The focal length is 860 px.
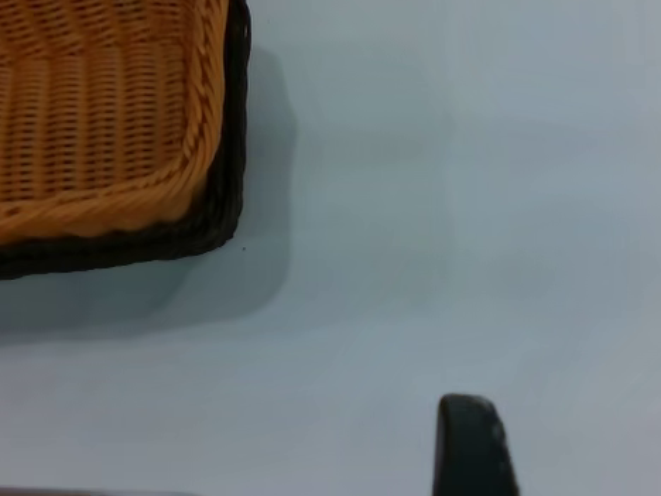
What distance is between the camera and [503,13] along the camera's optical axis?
544mm

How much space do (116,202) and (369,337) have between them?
16.2cm

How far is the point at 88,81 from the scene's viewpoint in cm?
54.4

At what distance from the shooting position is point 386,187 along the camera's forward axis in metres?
0.51

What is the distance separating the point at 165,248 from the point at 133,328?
0.08m

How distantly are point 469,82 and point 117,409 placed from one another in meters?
0.28

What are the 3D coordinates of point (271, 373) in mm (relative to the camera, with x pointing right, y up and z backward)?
(-32, -69, -472)

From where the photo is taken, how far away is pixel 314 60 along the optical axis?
549 millimetres

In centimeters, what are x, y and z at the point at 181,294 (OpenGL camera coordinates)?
(-8.6, -2.7, -49.7)

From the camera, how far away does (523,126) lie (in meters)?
0.51

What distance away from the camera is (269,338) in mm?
480

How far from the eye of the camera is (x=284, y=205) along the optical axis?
51.1cm

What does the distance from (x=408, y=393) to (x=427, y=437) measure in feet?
0.08

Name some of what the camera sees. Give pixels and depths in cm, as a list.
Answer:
- black basket (88, 255): 43.3 cm
- brown basket (31, 86): 54.8 cm

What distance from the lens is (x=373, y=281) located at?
485 mm
